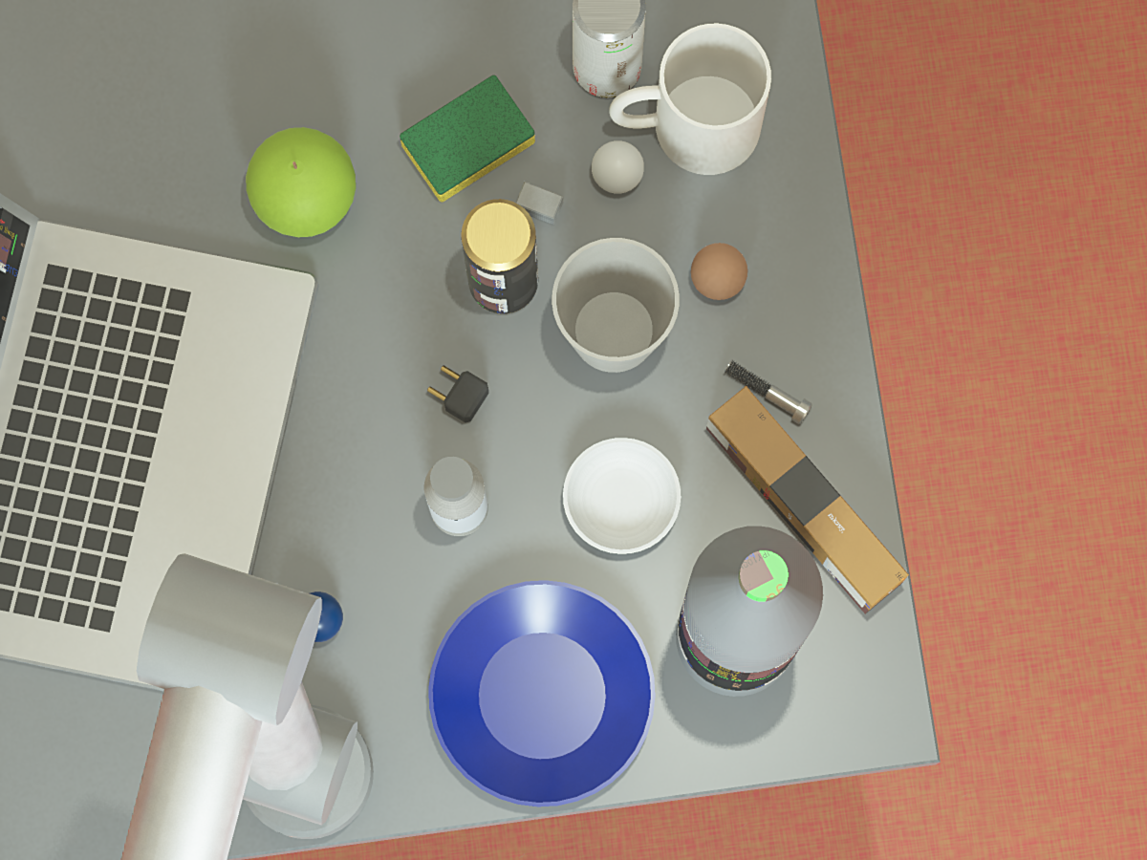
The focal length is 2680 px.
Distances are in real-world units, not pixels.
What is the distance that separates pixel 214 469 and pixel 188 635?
1.962 feet

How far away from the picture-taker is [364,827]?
6.396 feet

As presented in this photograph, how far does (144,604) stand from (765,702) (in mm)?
462

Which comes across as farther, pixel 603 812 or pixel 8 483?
pixel 603 812

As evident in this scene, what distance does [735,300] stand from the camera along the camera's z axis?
2029 millimetres

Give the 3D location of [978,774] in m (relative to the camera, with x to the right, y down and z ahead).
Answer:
(0.398, 0.339, 2.634)

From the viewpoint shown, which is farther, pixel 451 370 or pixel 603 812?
pixel 603 812

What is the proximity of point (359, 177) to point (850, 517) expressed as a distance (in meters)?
0.457

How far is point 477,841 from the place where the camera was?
2622 mm

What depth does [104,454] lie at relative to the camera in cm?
199.2

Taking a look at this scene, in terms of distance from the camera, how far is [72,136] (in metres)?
2.056

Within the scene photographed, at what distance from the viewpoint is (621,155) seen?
2011mm

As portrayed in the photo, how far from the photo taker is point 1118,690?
8.696 feet

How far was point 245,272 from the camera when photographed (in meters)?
2.021

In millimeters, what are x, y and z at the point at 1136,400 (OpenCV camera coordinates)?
(570, -29, 2709)

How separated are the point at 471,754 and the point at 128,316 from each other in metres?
0.419

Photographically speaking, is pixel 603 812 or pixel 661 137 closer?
pixel 661 137

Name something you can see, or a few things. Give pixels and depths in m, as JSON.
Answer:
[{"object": "can", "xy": [500, 255], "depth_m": 1.897}, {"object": "laptop", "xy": [131, 428], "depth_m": 1.997}]
